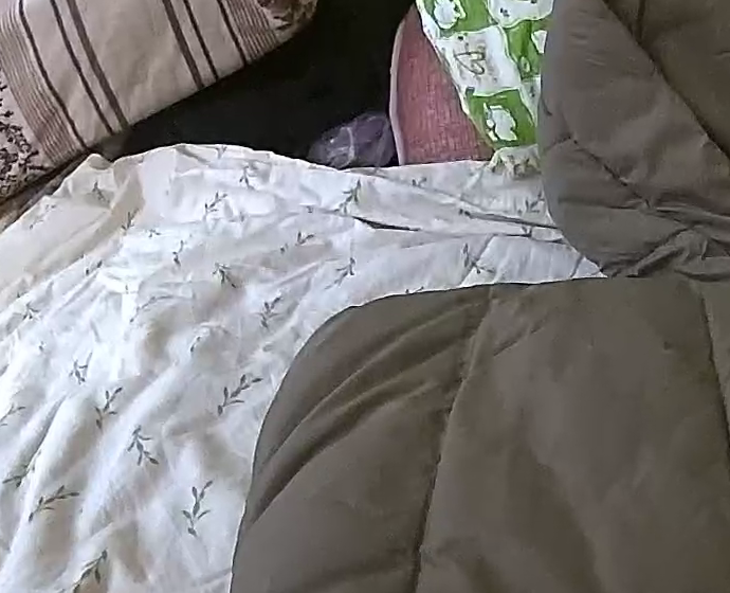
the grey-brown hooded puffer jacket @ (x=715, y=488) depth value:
12 centimetres
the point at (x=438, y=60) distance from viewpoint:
43 centimetres
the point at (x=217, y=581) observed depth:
21 centimetres
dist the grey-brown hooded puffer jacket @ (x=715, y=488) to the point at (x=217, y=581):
17 centimetres
